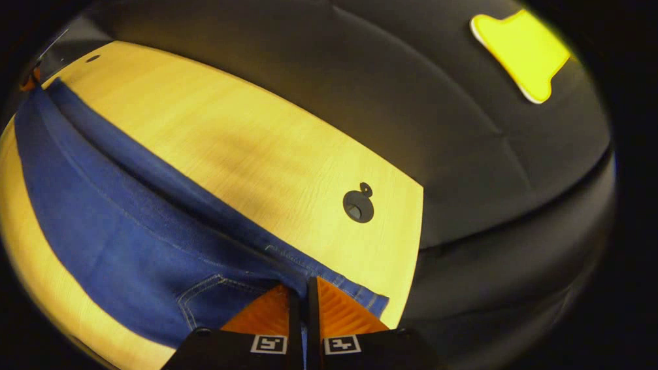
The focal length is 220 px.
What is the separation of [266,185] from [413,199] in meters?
0.26

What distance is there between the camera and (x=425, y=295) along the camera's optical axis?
1.574 ft

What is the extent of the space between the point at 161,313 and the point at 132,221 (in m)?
0.10

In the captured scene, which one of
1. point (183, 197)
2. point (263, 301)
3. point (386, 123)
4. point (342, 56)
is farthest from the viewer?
point (386, 123)

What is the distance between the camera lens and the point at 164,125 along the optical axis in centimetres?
20.6

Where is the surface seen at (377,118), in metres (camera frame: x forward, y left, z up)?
(0.300, -0.076, 0.114)

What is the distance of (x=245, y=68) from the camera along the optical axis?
28.5 centimetres

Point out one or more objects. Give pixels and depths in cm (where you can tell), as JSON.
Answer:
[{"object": "waistband", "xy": [334, 274]}, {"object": "stitched back pocket", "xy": [210, 300], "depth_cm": 12.6}]

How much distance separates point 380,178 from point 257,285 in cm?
27.0

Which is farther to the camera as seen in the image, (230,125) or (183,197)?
(230,125)

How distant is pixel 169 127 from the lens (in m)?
0.21

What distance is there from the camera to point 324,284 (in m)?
0.14

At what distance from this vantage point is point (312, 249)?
22.6 centimetres

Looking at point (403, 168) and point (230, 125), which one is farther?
point (403, 168)

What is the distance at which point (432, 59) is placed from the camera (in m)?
0.18

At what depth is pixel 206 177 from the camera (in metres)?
0.20

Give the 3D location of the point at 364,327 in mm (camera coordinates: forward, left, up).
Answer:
(82, -21, -80)

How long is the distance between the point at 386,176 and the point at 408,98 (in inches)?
6.31
